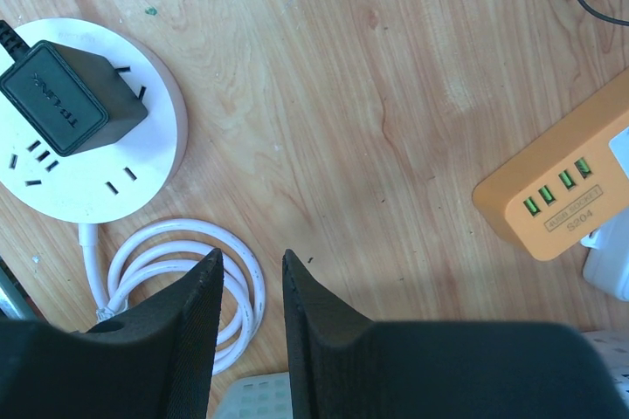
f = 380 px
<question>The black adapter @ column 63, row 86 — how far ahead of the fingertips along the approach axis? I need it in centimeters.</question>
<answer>~3.6cm</answer>
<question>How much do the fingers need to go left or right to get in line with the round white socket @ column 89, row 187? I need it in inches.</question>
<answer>3.4in left</answer>
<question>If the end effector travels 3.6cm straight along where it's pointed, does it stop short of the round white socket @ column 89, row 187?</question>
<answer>Yes</answer>
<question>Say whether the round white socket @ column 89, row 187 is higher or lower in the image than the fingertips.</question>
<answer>Higher</answer>
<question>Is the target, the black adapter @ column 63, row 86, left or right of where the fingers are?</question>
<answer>Left</answer>
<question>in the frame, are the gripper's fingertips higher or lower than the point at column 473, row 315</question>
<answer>Higher</answer>
